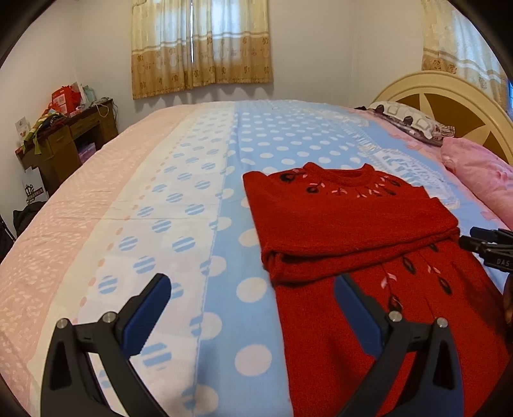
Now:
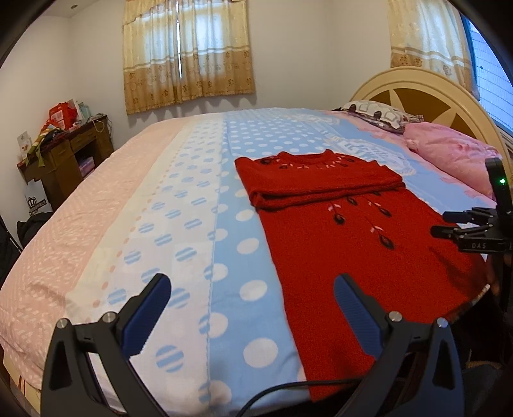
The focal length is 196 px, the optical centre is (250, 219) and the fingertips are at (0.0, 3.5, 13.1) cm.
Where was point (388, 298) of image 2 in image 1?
out of view
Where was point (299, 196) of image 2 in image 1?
[339, 257]
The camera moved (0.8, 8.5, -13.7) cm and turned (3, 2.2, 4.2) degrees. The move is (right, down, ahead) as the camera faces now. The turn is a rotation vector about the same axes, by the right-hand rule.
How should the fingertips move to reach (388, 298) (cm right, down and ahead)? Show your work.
In image 1: out of view, so can't triangulate
Depth by eye ≈ 16.5 cm
Right of the camera ≈ 15.3 cm
Down from the camera ≈ 8.8 cm
Offset = (right, down, depth) − fingertips = (15.3, 8.8, 16.5) − (0.0, 3.5, 13.1) = (15.3, 5.3, 3.4) cm
Would the fingertips close on that exact spot? no
